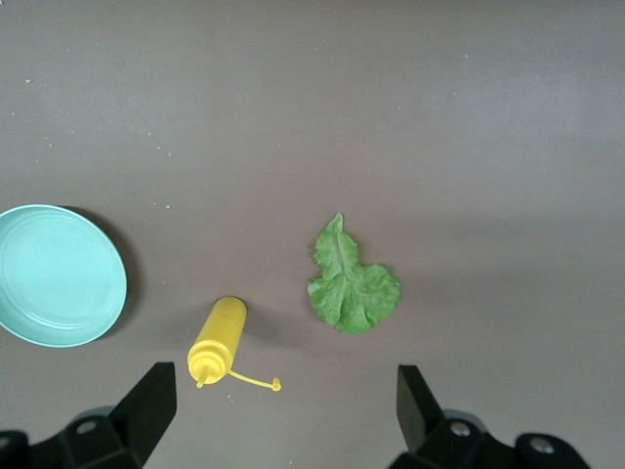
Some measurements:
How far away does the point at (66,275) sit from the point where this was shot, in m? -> Estimated at 0.517 m.
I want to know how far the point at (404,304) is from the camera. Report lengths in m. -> Somewhere near 0.544 m.
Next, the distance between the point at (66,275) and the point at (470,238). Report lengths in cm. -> It comes to 56.1 cm.
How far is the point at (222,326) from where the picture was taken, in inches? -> The camera is 17.0 in from the point at (222,326).
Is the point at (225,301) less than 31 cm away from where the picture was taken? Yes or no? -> No.
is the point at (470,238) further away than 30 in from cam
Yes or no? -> No.
